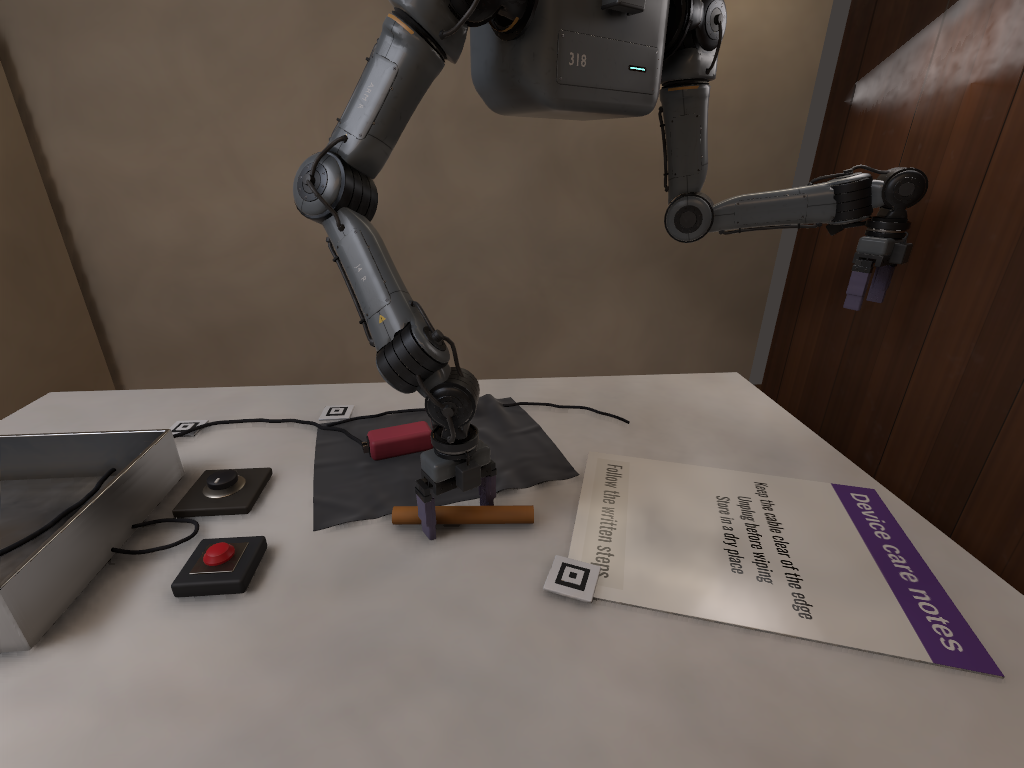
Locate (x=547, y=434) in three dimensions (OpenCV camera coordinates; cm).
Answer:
(7.4, 10.6, 104.9)

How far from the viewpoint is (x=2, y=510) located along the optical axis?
79.9 cm

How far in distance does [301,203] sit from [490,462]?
46.7 centimetres

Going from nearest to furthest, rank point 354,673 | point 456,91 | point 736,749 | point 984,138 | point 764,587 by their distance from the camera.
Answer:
point 736,749 → point 354,673 → point 764,587 → point 984,138 → point 456,91

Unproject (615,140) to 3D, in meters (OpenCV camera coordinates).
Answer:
(0.468, -1.100, 2.262)

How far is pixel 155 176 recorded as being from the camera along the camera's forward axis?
2.154 meters

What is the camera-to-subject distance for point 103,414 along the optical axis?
111.3 cm

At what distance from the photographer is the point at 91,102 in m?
2.026

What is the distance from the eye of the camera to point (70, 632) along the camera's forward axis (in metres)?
0.605

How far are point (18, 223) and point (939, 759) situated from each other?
2912mm

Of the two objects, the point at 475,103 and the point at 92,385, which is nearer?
the point at 475,103

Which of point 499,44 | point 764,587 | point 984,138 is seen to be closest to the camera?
point 764,587

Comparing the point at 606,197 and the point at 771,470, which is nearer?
the point at 771,470

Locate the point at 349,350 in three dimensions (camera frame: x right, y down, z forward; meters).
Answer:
(-0.828, -0.171, 2.552)

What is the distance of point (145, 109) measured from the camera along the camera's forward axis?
2052mm

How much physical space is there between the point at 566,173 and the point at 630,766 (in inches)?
89.05

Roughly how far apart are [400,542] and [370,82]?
0.655m

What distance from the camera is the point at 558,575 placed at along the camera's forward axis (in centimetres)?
68.1

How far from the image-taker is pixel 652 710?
526 millimetres

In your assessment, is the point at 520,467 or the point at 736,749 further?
the point at 520,467

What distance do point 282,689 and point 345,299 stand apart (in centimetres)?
211.8

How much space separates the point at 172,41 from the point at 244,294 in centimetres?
101.3

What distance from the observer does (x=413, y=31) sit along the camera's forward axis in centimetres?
65.6
